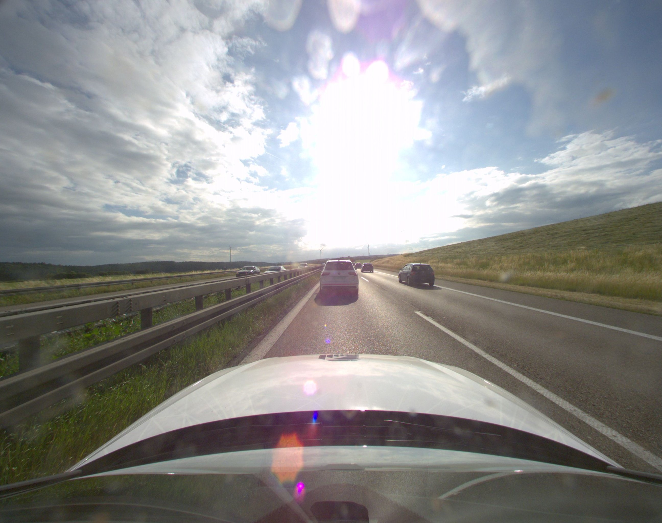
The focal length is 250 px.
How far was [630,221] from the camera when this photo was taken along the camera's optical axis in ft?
155

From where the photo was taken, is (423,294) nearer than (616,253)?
Yes

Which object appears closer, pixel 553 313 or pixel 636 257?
pixel 553 313

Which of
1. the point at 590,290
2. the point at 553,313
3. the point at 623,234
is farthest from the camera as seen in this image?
the point at 623,234

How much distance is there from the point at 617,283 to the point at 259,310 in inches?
625

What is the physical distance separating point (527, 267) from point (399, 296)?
21086 mm

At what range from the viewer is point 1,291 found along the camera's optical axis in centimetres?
1187

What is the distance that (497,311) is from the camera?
7.32 m

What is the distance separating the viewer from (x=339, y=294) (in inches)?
454

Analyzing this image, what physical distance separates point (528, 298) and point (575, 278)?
6481mm

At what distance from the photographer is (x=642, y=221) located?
4395 cm

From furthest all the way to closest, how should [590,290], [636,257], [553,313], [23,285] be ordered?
1. [636,257]
2. [23,285]
3. [590,290]
4. [553,313]

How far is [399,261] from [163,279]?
6475 centimetres

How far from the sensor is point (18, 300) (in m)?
12.5

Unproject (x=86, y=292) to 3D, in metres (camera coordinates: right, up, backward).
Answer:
(-15.96, -2.03, -15.90)

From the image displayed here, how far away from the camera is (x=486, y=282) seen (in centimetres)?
1834

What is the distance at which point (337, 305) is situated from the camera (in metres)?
8.87

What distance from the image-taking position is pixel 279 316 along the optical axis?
715 cm

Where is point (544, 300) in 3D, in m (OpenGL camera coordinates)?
(8.17, -1.56, -9.67)

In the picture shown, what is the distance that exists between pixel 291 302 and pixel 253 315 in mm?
3297

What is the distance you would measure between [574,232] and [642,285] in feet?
187

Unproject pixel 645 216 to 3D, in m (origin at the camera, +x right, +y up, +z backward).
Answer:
(60.79, 8.52, -48.67)
